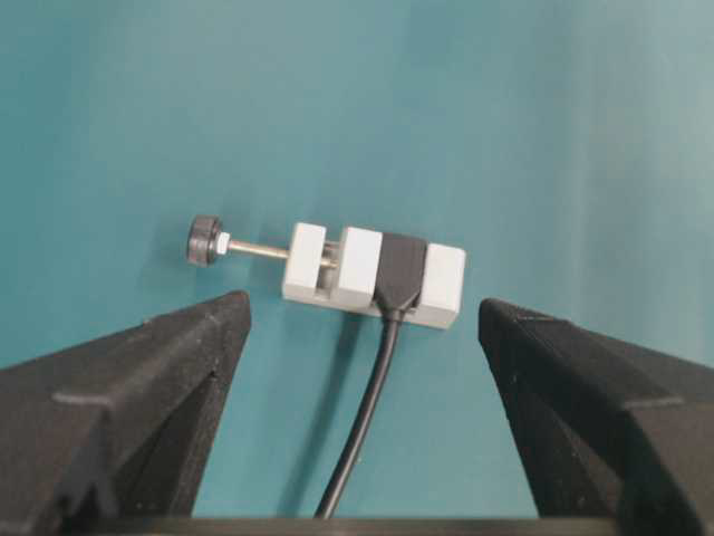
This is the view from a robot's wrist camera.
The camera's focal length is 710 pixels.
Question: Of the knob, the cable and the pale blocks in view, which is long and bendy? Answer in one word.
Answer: Cable

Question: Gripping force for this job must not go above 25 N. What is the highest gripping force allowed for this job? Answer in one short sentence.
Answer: The highest gripping force allowed is 25 N.

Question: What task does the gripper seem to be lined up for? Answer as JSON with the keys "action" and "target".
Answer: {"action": "grasp", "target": "black plug held in the white clamp"}

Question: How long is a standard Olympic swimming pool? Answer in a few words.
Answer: 50 metres long

Question: Pixel (609,161) is how far from the camera? Reply in plain English.
Answer: 32.2 cm from the camera.

Question: Check if the point seen at (374,277) is closer to camera than pixel (623,38). (Y/N)
Answer: Y

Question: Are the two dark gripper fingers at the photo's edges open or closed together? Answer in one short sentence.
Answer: The gripper fingers are open.

Question: quick q: pixel (474,189) farther from cam than the black knob seen at (206,240)? (Y/N)
Answer: Y

